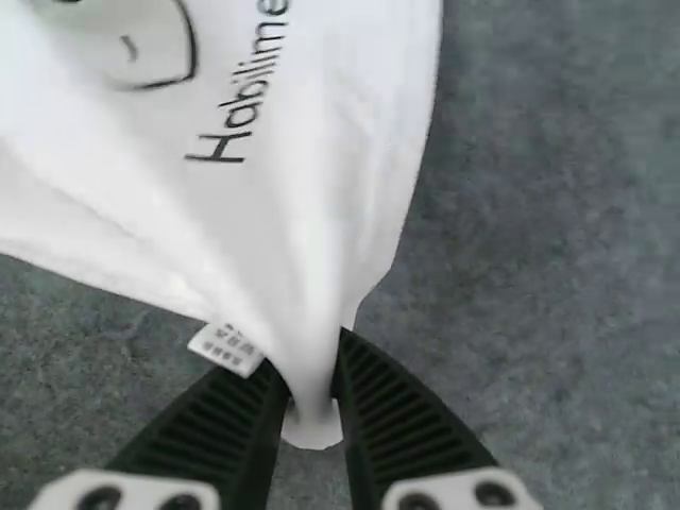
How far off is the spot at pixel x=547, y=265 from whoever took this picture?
Around 28.0 centimeters.
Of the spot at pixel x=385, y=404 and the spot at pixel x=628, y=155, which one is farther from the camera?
That's the spot at pixel x=628, y=155.
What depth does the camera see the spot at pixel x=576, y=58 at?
Depth: 25.7 centimeters.
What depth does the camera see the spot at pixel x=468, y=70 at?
Roughly 24.4 centimeters.
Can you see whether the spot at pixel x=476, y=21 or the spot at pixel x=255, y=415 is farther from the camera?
It's the spot at pixel x=476, y=21.
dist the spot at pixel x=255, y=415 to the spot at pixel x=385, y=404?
I'd say 2.7 centimeters.
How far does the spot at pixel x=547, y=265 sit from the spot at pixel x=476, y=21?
I get 13.9 centimeters.
